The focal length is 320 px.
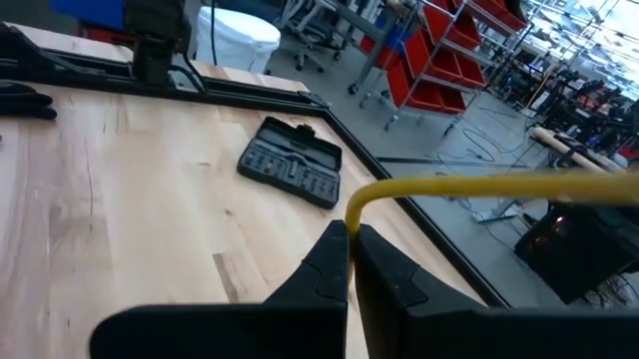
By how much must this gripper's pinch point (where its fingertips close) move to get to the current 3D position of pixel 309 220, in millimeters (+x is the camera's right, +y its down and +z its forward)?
(-27, 37, 341)

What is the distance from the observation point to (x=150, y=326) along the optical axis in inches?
1.36

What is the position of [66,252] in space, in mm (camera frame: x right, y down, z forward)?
(-225, 63, 282)

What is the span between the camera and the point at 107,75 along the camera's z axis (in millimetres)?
485

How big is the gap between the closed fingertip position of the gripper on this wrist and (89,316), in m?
0.256

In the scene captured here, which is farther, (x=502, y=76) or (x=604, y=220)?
(x=502, y=76)

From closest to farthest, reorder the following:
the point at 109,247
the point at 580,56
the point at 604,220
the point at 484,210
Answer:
the point at 109,247 → the point at 604,220 → the point at 484,210 → the point at 580,56

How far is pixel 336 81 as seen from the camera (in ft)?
11.987

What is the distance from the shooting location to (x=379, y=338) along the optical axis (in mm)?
75

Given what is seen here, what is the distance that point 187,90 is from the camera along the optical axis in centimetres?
54.9

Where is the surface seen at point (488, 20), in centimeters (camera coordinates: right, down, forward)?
(147.1, -141.3, 281.0)

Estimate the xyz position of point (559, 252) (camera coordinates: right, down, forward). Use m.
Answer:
(1.555, 0.467, 2.086)

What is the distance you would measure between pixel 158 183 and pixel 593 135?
8.948 feet

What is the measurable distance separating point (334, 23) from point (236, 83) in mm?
3550

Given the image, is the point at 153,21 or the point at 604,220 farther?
the point at 604,220

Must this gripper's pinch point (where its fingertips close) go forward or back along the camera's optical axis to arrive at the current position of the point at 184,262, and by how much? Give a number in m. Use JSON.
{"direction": "forward", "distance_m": 0.212}

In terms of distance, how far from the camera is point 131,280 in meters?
0.286

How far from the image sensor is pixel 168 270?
30.8 centimetres

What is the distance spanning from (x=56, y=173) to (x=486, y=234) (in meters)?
2.503

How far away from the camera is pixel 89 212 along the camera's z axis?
32.0 centimetres

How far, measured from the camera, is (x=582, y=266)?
1.988 m

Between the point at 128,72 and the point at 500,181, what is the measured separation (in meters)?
0.604

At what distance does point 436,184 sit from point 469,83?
11.910 ft

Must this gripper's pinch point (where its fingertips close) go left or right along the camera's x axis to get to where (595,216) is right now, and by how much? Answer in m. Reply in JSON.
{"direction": "right", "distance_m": 1.661}

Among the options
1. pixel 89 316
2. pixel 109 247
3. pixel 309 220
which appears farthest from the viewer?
pixel 309 220

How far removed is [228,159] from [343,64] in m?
4.072

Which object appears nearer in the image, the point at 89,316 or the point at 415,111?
the point at 89,316
